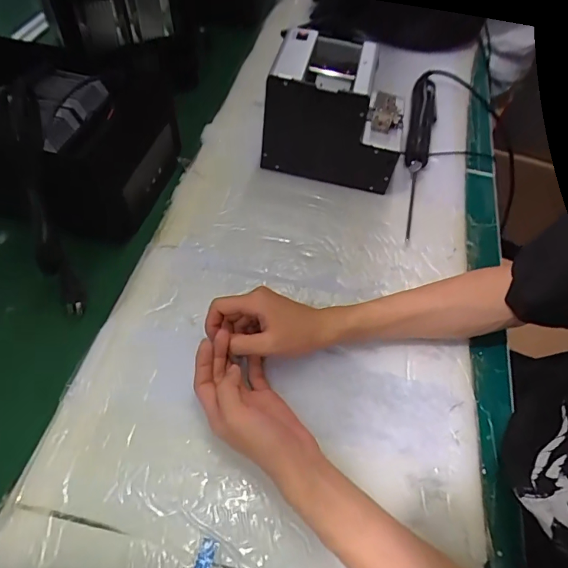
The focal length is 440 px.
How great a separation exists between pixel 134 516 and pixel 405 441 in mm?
250

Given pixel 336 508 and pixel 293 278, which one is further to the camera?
pixel 293 278

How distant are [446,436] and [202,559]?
24.4 cm

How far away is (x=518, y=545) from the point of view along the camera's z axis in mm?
381

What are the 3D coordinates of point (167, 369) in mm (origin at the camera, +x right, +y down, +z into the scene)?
(-116, 86, 437)

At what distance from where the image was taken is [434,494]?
39.6 cm

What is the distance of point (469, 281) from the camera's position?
0.46 m

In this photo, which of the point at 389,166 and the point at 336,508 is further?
the point at 389,166

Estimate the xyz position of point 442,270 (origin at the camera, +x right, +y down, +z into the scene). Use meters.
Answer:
(0.199, -0.017, 0.551)

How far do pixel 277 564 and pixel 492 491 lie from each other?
0.682ft

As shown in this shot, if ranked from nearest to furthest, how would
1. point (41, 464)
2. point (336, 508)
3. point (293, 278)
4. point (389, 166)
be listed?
point (336, 508) → point (41, 464) → point (293, 278) → point (389, 166)

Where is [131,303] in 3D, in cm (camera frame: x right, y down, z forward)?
(-16.6, 2.1, 47.7)

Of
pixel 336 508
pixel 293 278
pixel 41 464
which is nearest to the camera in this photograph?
pixel 336 508

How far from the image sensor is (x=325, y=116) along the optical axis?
20.44 inches

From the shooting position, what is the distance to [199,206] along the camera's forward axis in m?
0.57

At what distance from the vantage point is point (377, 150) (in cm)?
56.1

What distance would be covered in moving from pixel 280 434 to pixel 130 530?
0.15m

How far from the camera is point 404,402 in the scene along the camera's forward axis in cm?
44.4

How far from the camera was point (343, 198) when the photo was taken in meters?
0.60

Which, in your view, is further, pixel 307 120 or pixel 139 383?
pixel 307 120

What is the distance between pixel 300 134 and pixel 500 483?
1.418 ft

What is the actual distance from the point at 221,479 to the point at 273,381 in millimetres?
102

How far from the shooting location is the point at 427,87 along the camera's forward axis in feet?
2.33
